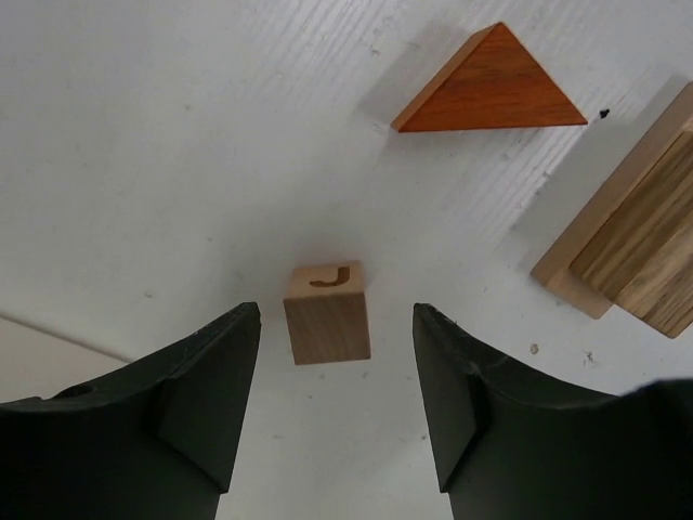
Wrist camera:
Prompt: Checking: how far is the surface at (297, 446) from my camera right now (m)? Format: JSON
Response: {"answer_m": 0.215}

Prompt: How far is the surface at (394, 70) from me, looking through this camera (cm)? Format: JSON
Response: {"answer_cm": 14.9}

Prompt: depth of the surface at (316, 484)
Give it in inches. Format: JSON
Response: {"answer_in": 8.9}

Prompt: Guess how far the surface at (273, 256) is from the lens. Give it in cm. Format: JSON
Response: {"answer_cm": 17.6}

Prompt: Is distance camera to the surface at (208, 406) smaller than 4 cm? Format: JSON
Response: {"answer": false}

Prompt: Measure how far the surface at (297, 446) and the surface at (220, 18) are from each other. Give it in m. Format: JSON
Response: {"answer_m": 0.191}

